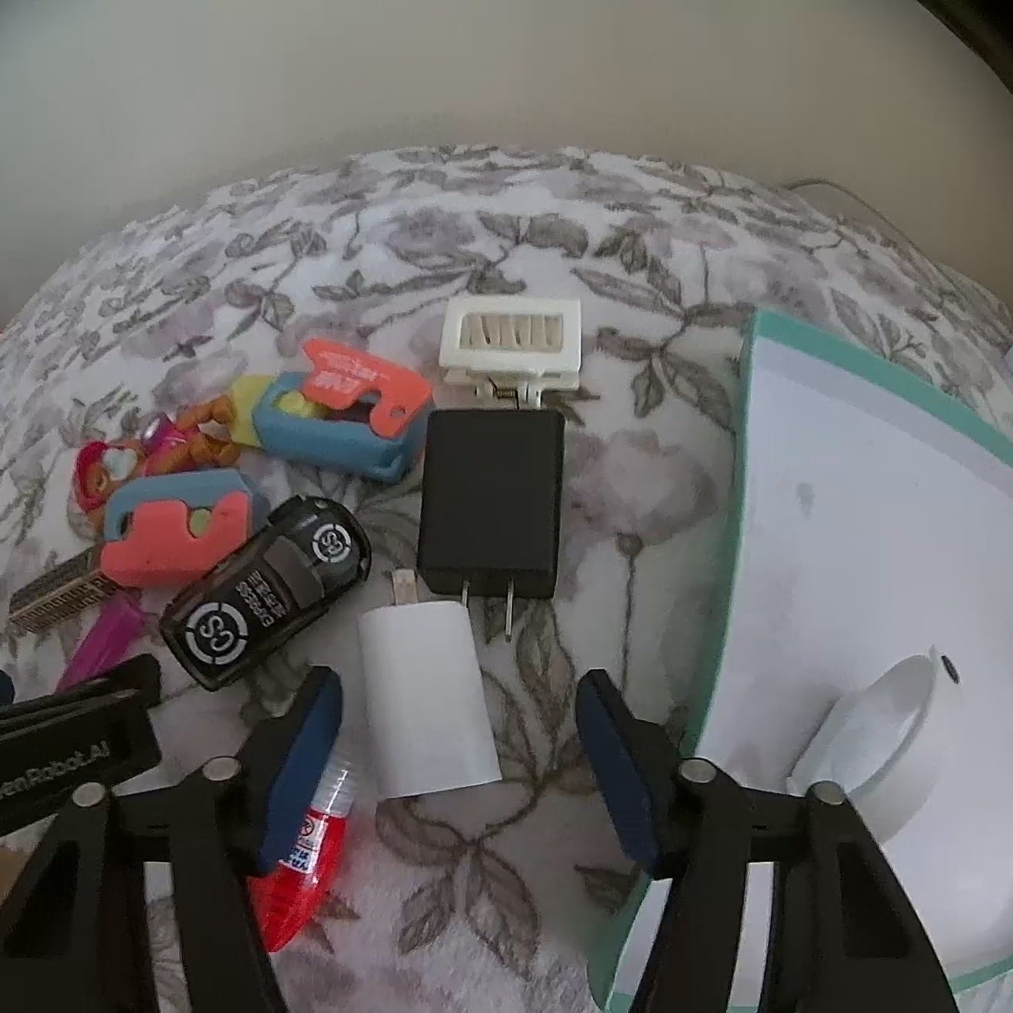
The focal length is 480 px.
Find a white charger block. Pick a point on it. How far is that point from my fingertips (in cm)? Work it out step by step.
Where the fingertips would meet: at (458, 681), depth ≈ 12.9 cm
White charger block: at (430, 729), depth ≈ 9.3 cm
Ahead = object depth − fingertip depth = 9.3 − 12.9 = -3.6 cm
Right of the fingertips ≈ -0.6 cm
Down from the fingertips ≈ 0.0 cm
Distance = √(ahead² + right² + down²) = √((-3.6)² + (-0.6)² + 0.0²) = 3.6 cm
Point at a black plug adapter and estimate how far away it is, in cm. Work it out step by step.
Location: (491, 462)
Edges: (423, 497), (559, 505)
Span in the image = √((559 − 423)² + (505 − 497)²) = 136 px
Actual span ≈ 3.8 cm
Depth = focal length × actual span ÷ span in the image = 480 × 3.8 ÷ 136 = 13.4 cm
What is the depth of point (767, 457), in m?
0.148
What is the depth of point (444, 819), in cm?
12.0
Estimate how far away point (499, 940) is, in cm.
10.1
